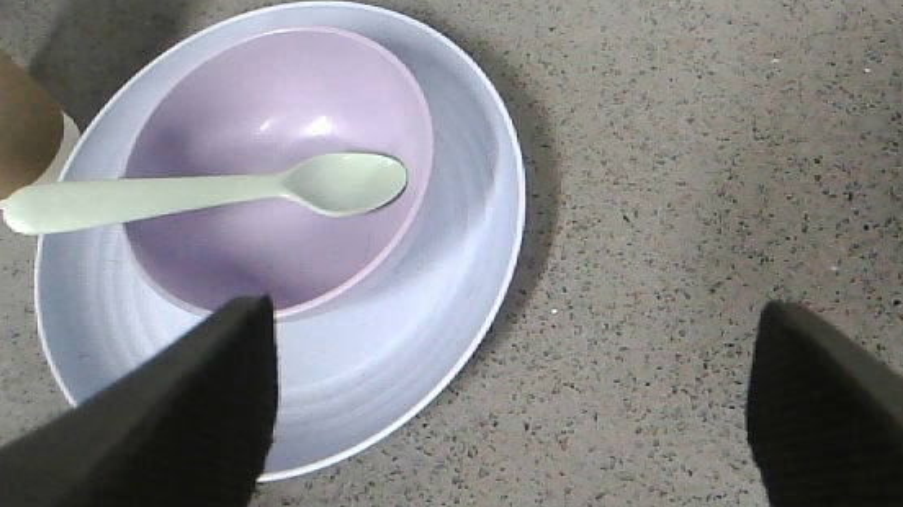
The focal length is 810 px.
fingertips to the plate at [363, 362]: 0.242 m
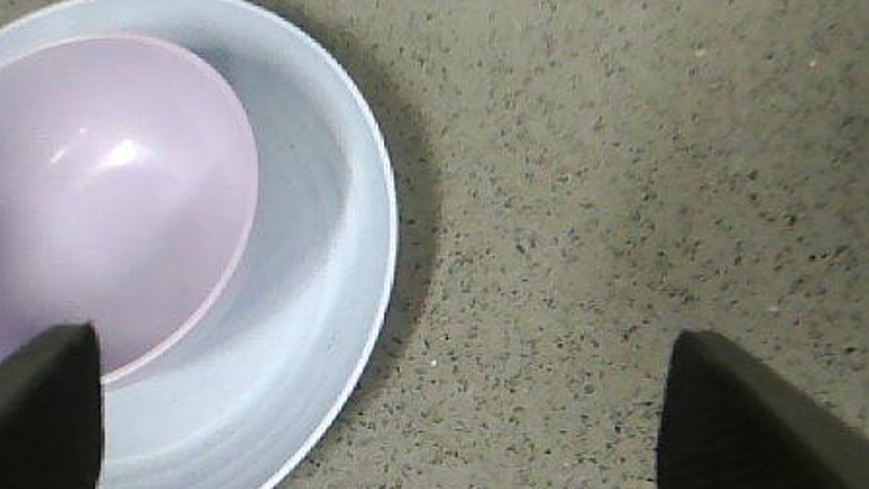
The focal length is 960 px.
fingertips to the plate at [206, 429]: 0.238 m
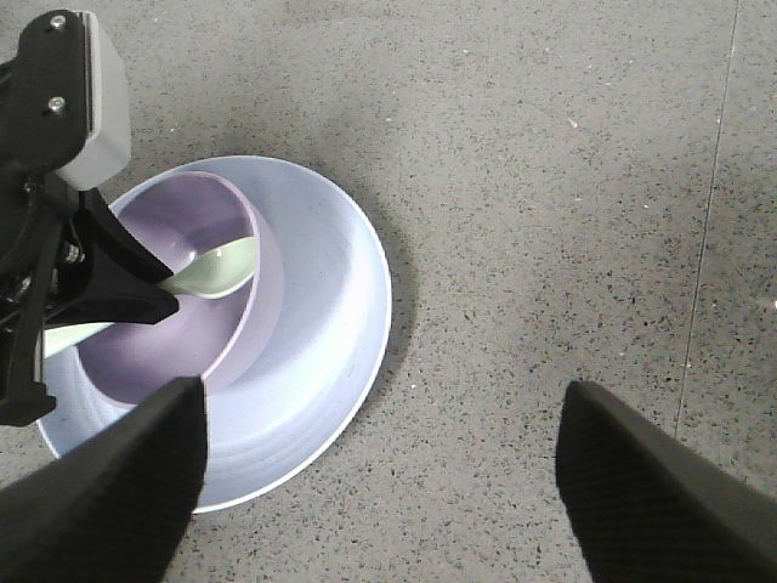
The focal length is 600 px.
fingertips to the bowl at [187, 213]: 0.299 m
